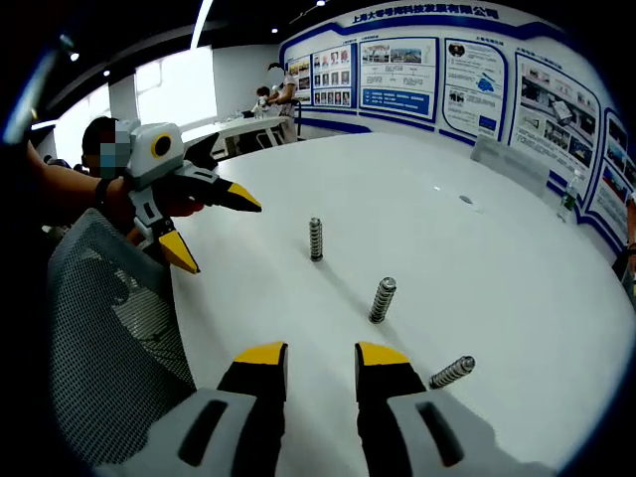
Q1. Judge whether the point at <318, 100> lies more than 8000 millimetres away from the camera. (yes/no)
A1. no

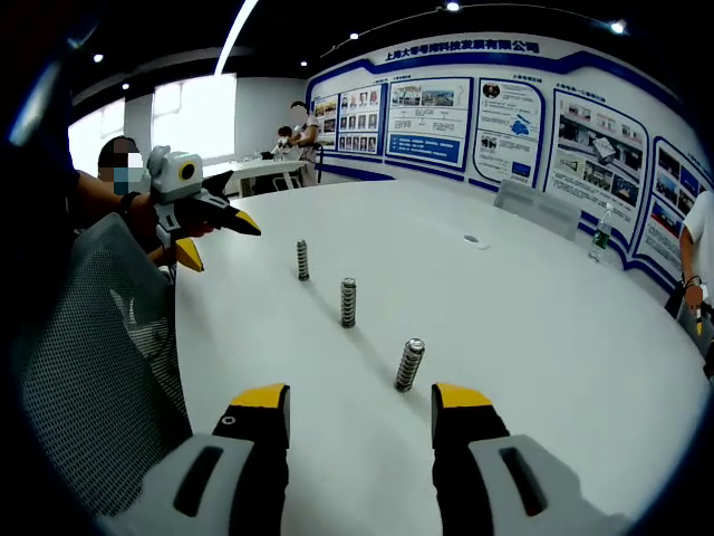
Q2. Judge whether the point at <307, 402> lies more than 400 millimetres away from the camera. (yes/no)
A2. no

